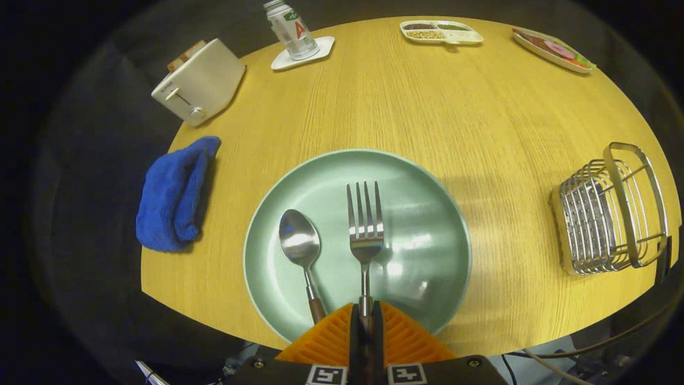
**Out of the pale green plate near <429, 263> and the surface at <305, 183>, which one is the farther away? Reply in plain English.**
The surface at <305, 183>, it's more distant.

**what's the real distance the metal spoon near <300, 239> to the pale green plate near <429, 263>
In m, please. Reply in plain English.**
It's about 0.118 m.

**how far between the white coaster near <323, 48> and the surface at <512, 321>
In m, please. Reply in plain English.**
I get 0.597 m.

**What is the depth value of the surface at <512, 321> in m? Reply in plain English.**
The surface at <512, 321> sits about 0.121 m away.

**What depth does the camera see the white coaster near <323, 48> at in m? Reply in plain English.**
Looks like 0.392 m.

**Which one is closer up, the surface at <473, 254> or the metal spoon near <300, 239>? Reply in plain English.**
The surface at <473, 254>, by the look of it.

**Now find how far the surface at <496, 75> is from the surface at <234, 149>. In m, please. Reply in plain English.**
Estimated: 0.427 m.

